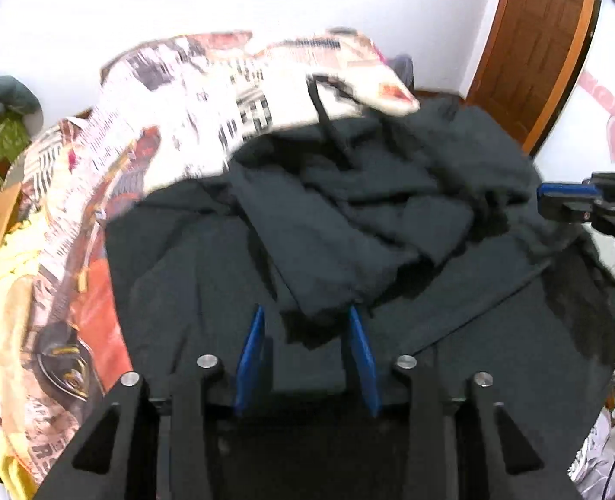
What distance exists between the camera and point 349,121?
0.156 metres

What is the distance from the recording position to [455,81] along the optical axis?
1.591 m

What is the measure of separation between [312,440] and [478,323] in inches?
5.24

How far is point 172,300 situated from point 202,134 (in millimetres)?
245

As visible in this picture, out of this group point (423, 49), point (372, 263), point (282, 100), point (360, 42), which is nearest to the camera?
point (372, 263)

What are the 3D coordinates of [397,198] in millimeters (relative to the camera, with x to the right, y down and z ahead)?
(52, -30, 145)

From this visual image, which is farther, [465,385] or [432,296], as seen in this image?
[432,296]

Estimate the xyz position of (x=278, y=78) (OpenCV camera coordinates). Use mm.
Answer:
(-60, -360, 474)

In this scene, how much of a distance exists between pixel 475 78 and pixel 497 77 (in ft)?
0.720

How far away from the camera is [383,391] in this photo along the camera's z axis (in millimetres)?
70

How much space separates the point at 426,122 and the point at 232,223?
8.67 inches

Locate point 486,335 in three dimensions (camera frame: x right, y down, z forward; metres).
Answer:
(0.124, 0.060, 0.147)

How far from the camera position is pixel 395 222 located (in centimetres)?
13.8

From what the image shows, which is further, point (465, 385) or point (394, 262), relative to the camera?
point (394, 262)

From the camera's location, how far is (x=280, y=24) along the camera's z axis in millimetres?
996

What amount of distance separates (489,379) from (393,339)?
0.080 metres

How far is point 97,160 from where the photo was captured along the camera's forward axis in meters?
0.342

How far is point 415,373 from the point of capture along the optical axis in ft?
0.234

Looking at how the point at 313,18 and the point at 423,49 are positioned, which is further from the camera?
the point at 423,49

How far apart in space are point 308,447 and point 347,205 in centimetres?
13.5

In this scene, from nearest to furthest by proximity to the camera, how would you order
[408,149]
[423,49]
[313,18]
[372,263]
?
[372,263] < [408,149] < [313,18] < [423,49]

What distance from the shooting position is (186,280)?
0.669ft

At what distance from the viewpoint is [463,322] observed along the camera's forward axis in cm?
14.9
